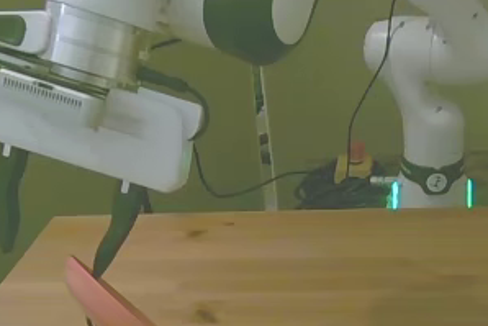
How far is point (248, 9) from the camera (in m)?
0.516
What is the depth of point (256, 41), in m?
0.534
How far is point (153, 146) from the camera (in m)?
0.536
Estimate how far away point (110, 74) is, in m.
0.513
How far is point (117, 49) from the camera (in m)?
0.509
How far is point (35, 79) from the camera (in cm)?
53.0
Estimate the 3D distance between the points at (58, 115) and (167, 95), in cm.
9.4
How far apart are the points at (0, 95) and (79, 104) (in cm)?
6.7
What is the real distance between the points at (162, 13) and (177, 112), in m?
0.105
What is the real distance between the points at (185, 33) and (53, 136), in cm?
14.8
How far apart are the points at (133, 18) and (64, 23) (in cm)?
5.2
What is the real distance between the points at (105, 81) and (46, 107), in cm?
5.7
